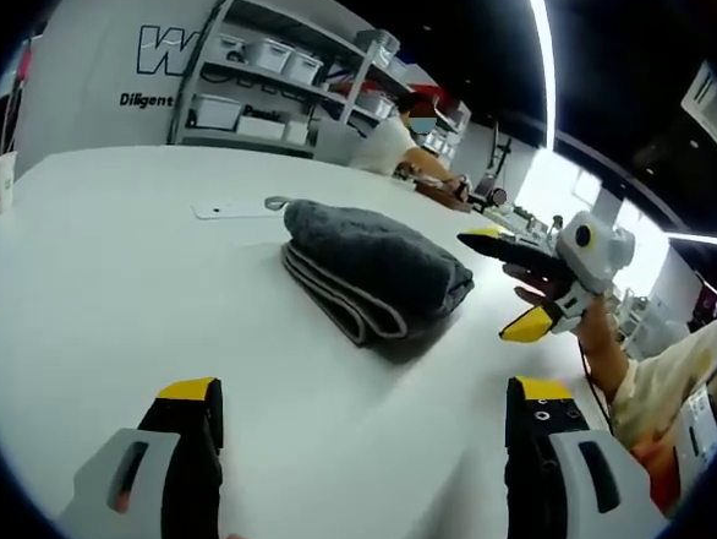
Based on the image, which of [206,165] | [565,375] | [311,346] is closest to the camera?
[311,346]

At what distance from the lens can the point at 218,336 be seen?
156mm

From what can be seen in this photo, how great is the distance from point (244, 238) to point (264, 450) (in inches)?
9.38

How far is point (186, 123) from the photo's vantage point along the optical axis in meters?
1.549

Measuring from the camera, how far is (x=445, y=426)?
0.499ft

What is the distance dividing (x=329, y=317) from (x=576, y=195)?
20.566 ft

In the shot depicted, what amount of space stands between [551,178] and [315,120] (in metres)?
4.995

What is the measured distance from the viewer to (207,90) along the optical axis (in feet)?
5.428

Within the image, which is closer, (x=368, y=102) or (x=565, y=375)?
(x=565, y=375)

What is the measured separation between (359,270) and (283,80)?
7.007ft

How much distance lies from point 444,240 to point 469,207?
3.209ft

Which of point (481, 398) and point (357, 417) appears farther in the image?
point (481, 398)

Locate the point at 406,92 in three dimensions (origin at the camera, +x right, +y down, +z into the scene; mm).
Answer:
(613, -2265, 2729)

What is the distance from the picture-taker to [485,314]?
331 millimetres

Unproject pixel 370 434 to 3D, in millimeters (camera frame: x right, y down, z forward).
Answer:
(7, 99, 134)

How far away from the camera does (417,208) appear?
86.1cm

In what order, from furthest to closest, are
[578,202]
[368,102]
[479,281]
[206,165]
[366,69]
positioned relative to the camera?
[578,202] → [368,102] → [366,69] → [206,165] → [479,281]

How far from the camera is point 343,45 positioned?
1.766 m

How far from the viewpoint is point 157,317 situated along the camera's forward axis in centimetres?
14.2

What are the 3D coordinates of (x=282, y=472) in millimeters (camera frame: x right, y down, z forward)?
(-39, 101, 97)

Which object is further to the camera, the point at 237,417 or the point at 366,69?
the point at 366,69

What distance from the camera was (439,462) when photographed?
0.125m

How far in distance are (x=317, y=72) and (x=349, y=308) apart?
10.339 ft
